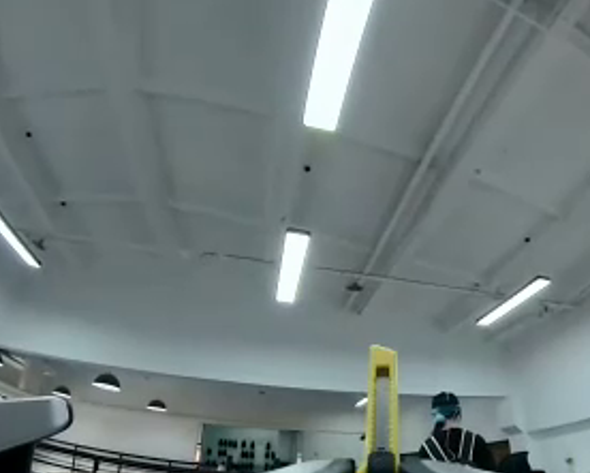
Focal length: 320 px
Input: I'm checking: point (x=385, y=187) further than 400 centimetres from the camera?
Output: no
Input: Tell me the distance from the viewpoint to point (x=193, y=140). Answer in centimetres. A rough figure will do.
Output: It's about 323 centimetres away.
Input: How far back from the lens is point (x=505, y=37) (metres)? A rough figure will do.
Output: 1.87 metres from the camera.
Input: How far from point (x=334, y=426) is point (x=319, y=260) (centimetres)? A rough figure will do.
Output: Somewhere around 489 centimetres.
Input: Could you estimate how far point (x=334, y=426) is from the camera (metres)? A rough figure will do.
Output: It's 6.82 metres away.
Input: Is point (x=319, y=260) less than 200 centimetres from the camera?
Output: no
